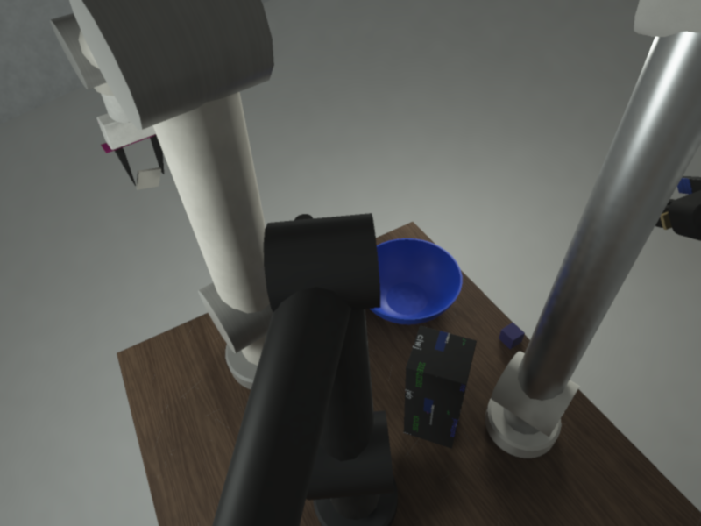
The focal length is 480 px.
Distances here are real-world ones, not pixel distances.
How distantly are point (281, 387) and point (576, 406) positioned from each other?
556mm

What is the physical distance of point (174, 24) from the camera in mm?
340

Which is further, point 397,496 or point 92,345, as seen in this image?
point 92,345

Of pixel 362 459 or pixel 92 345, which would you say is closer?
pixel 362 459

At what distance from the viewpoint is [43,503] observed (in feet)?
4.307

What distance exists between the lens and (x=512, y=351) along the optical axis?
2.656ft

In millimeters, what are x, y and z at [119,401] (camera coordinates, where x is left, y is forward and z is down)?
(730, 1509, 436)

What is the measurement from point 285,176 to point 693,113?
1.999m

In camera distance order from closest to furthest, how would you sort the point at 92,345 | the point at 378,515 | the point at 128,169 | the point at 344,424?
the point at 344,424 → the point at 378,515 → the point at 128,169 → the point at 92,345

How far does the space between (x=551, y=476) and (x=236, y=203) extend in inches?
22.37

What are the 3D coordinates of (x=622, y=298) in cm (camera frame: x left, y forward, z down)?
(-93.7, 164.3, 12.2)

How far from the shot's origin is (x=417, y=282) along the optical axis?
3.017ft

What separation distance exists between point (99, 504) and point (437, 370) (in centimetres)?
119.4

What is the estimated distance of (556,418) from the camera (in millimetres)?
598

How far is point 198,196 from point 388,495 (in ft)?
1.495

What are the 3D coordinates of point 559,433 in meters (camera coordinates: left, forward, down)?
(-0.298, 0.681, 0.243)

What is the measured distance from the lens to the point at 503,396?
0.637 m

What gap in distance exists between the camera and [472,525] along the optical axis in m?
0.637

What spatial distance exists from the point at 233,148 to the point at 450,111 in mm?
2280

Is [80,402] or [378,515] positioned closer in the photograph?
[378,515]

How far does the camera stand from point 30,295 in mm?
1839

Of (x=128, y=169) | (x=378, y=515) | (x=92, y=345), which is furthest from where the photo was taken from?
(x=92, y=345)

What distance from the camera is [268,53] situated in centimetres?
39.0
